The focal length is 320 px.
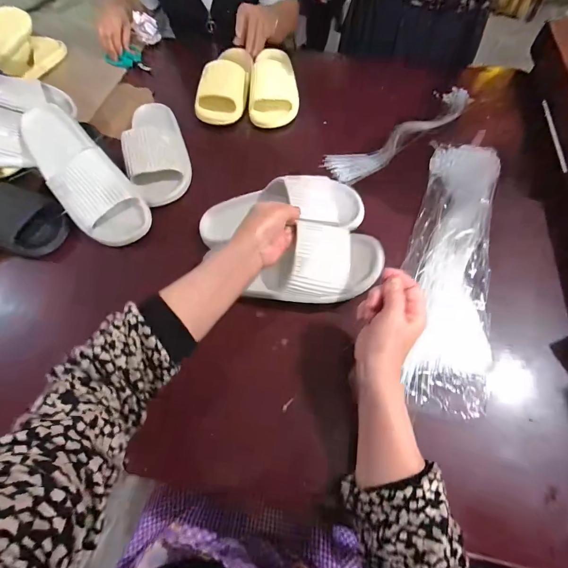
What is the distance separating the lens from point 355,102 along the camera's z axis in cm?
73.0

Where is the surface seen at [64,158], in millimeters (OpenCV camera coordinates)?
(-354, -202, 507)

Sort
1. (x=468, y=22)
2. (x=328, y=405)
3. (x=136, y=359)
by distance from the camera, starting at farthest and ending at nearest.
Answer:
(x=468, y=22) → (x=328, y=405) → (x=136, y=359)

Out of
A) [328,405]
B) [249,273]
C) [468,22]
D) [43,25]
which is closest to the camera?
[249,273]

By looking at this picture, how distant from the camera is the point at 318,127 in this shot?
0.69m

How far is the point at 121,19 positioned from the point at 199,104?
35.0 centimetres

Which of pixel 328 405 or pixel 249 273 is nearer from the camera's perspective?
pixel 249 273

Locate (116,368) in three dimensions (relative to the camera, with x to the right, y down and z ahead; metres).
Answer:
(-0.161, 0.081, 0.303)

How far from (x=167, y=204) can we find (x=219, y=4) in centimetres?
67.1

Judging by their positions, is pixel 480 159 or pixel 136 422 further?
pixel 480 159

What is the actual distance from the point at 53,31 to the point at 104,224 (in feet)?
3.52

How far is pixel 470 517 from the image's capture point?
882 millimetres

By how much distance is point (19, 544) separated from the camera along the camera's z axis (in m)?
0.17

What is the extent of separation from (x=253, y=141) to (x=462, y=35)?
60.0cm

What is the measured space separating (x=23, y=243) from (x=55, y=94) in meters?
0.36

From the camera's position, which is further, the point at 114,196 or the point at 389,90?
the point at 389,90

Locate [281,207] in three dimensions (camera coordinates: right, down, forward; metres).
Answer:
(-0.003, -0.096, 0.398)

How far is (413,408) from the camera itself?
1.348 ft

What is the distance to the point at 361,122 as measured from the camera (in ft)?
2.30

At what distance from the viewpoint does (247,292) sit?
45.3 cm

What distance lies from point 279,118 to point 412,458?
2.168ft

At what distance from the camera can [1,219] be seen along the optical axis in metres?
0.51

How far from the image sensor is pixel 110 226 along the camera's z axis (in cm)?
53.7
